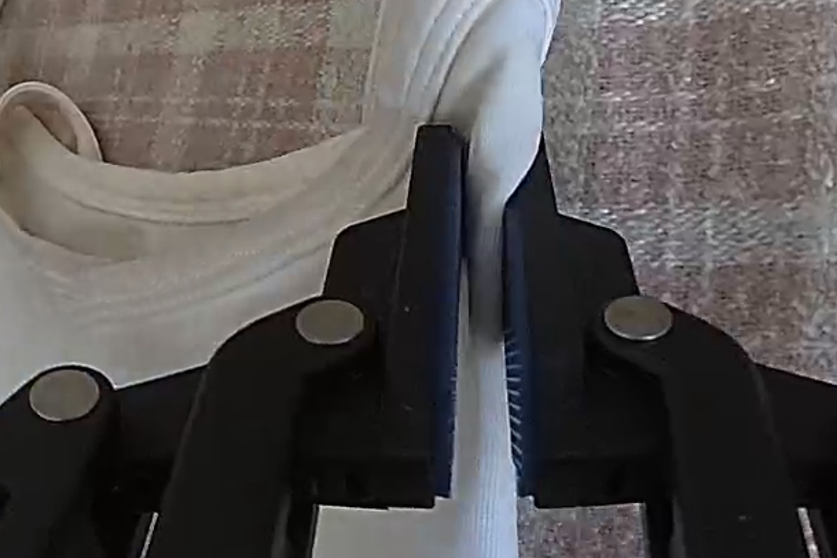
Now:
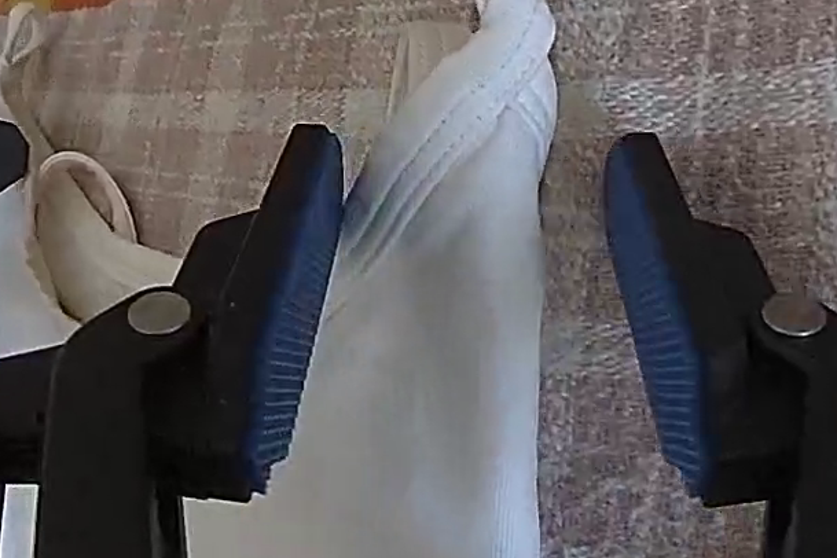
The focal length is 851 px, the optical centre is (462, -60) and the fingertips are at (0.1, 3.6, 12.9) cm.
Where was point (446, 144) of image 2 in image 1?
[456, 14]
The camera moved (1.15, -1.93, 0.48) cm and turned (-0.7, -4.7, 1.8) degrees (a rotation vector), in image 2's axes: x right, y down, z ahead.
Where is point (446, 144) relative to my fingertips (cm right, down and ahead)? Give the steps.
Match in image 1: (456, 14)
Lens distortion: small
Without the rotation = (456, 14) rotated by (0.7, 4.7, -1.8) degrees = (528, 3)
Disparity in y = 3 - 144 = -141 px
Pixels from centre = 3 - (-60) = 63 px
Depth = (focal length × move down - pixels from centre × move ahead) / disparity = (851 × (-1.93) - 63 × 0.48) / (-141) = (-1642.43 - 30.24) / (-141) = -1672.67 / (-141) = 11.9 cm
Right of the camera = (x - centre x) × depth / focal length = (446 - 462) × 11.9 / 851 = -0.2 cm
Down from the camera = (y - centre y) × depth / focal length = (144 - (-60)) × 11.9 / 851 = 2.9 cm
From the fingertips = (right, down, depth) - fingertips = (-0.2, 2.9, 11.9) - (0.1, 3.6, 12.9) = (-0.3, -0.7, -1.0) cm
Would closing now pinch that exact spot? maybe
